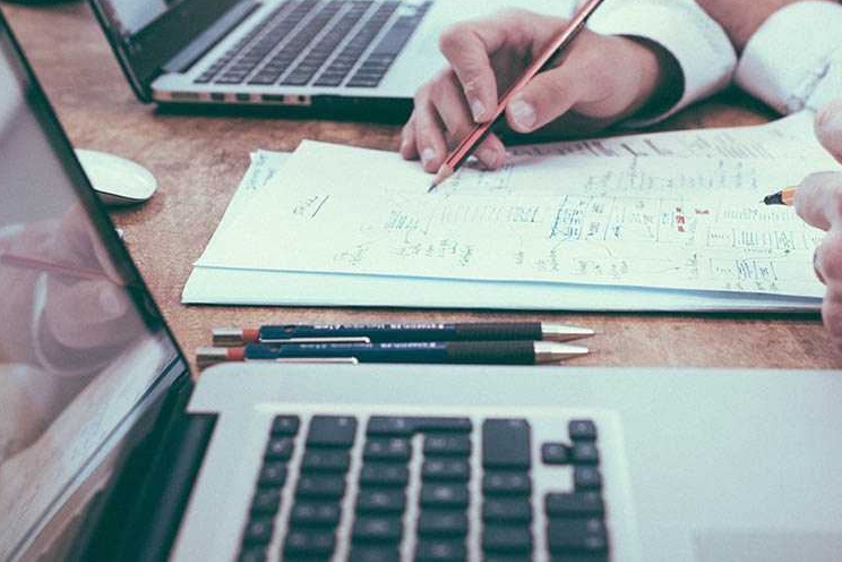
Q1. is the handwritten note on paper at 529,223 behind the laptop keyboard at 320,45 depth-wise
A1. No.

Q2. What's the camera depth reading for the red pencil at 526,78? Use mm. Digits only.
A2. 443

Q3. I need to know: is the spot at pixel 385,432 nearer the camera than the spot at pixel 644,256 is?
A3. Yes.

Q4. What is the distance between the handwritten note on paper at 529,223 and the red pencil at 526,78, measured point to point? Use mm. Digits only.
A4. 88

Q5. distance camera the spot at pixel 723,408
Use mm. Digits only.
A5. 286

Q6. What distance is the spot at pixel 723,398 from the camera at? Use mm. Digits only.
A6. 289

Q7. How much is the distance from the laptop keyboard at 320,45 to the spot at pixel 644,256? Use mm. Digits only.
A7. 277

